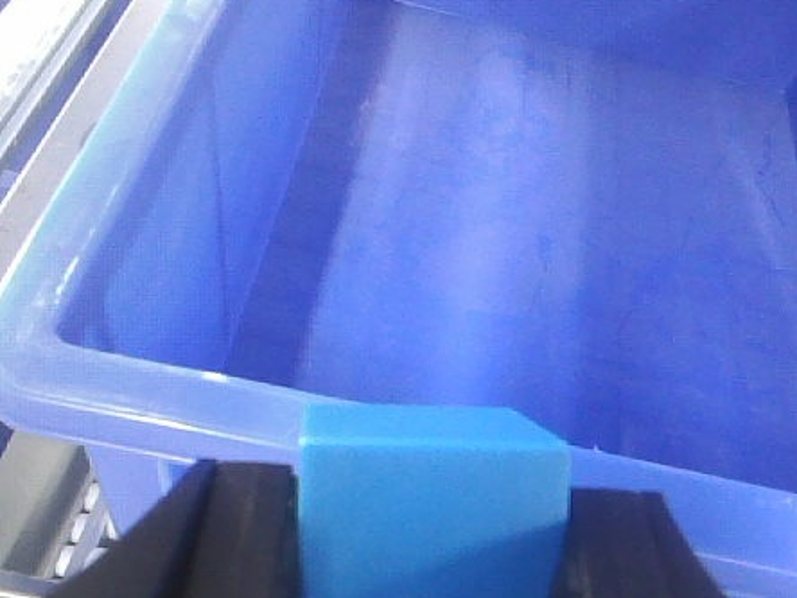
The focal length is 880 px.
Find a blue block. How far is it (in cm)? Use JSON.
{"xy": [433, 507], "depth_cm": 10.5}
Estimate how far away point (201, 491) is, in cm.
10.8
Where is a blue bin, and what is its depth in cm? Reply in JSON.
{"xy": [672, 209], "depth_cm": 53.0}
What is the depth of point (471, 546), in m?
0.107
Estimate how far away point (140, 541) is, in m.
0.094
